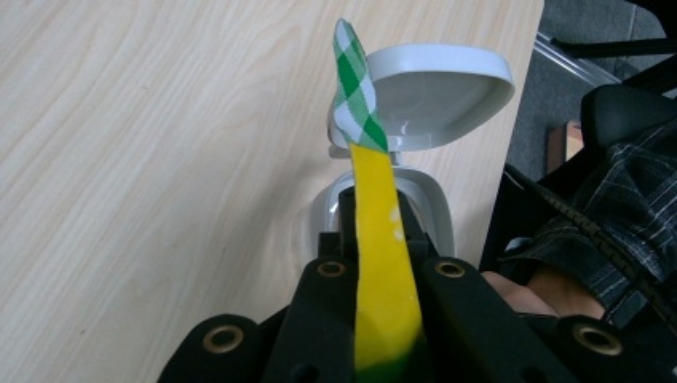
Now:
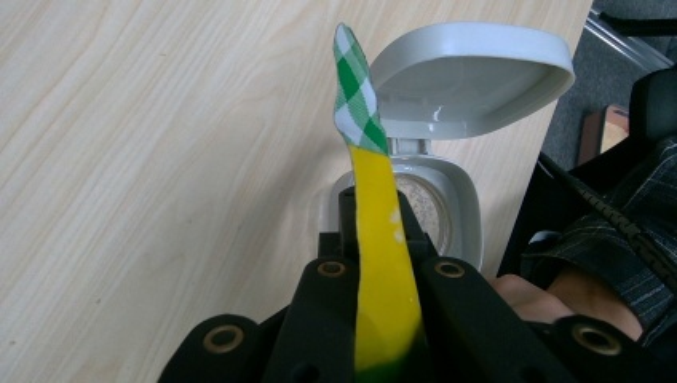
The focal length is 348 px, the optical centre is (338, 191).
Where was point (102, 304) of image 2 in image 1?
[87, 335]
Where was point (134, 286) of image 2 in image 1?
[120, 314]
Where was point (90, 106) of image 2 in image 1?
[73, 139]
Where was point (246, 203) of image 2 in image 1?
[230, 225]
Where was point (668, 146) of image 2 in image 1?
[616, 151]
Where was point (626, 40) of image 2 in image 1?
[577, 62]
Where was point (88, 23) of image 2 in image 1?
[71, 61]
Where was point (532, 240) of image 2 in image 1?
[508, 247]
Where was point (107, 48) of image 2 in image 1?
[90, 84]
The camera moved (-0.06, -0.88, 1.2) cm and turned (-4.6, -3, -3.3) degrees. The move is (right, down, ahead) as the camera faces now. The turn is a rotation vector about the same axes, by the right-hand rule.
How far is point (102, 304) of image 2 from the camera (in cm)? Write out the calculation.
Same point in image 1: (87, 335)
Lens distortion: small
Corrected for the turn = (87, 335) rotated by (4.6, 3, 3.3) degrees = (113, 286)
Shift in y = 286 - 304 = -18 px
Pixels from centre = 286 - 191 = 95 px
Depth = (focal length * move down - pixels from centre * move ahead) / shift = (348 * (-0.88) - 95 * 1.2) / (-18) = (-306.24 - 114) / (-18) = -420.24 / (-18) = 23.3 cm
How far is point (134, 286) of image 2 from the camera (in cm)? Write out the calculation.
Same point in image 1: (120, 314)
Lens distortion: small
Corrected for the turn = (120, 314) rotated by (4.6, 3, 3.3) degrees = (144, 269)
Shift in y = 269 - 286 = -17 px
Pixels from centre = 269 - 191 = 78 px
Depth = (focal length * move down - pixels from centre * move ahead) / shift = (348 * (-0.88) - 78 * 1.2) / (-17) = (-306.24 - 93.6) / (-17) = -399.84 / (-17) = 23.5 cm
